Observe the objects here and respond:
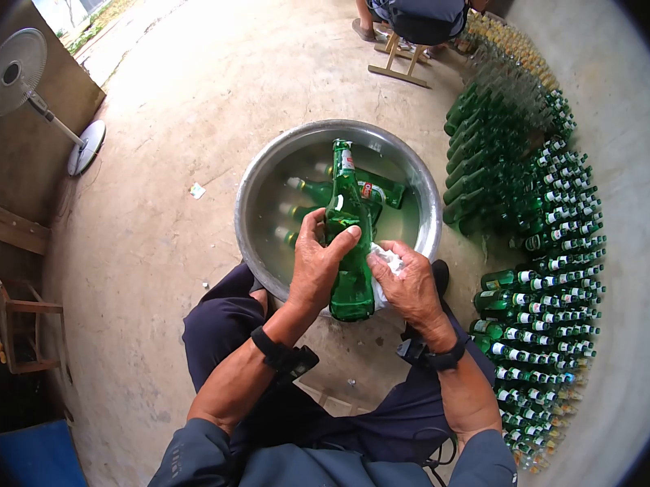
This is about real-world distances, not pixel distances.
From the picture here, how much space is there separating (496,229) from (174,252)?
126.6 cm

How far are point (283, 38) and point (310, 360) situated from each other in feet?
5.13

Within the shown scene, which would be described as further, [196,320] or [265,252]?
[265,252]

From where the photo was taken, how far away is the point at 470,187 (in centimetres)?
71.4

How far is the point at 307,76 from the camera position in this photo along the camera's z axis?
0.99 meters

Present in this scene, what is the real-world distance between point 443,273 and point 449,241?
0.442 feet

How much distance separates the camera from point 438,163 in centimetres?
90.5

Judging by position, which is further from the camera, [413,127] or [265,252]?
[413,127]

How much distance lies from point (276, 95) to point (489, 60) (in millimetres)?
1102

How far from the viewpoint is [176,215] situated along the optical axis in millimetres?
834

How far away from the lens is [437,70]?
3.449ft

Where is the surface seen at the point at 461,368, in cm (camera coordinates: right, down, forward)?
(18.4, 16.7, 26.8)

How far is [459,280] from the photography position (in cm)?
81.7

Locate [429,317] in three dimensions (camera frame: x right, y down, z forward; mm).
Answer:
(130, 92, 282)

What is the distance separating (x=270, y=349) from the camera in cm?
29.4

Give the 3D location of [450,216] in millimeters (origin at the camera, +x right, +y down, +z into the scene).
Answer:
(456, -99, 828)

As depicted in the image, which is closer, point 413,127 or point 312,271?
point 312,271

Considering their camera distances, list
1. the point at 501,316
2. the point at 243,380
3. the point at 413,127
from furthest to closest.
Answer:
the point at 413,127 > the point at 501,316 > the point at 243,380

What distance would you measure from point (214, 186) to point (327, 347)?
2.324 feet

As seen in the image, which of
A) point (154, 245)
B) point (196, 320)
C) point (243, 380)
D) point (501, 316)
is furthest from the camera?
point (154, 245)

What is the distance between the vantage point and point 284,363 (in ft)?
1.03

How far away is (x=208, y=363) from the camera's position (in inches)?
12.25

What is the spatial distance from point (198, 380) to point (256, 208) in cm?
39.3
